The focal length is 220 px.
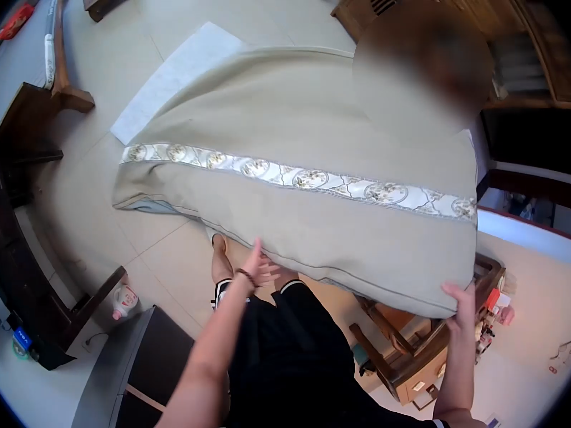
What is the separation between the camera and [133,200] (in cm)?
107.1

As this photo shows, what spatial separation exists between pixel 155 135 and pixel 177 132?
0.125m

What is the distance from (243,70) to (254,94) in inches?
5.72

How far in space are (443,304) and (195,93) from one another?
1223mm

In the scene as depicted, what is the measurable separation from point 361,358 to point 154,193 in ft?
6.777

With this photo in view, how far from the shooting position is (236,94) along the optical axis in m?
0.960

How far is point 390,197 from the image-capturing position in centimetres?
53.9

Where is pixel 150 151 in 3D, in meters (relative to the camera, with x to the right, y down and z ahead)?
(-0.728, -0.334, 0.987)

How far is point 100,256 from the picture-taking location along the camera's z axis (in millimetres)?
1177

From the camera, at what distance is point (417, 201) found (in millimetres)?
496

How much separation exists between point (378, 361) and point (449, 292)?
170.9cm

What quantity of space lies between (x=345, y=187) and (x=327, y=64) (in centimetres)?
69.5

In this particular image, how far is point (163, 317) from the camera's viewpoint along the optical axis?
1298 mm

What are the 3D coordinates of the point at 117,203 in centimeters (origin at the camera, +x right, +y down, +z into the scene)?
(-104.1, -6.0, 106.4)

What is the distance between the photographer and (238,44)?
3.436 ft

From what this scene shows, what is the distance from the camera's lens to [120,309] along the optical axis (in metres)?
1.002

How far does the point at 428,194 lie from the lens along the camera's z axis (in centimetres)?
49.8

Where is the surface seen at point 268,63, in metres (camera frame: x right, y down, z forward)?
(-0.081, -0.741, 0.891)
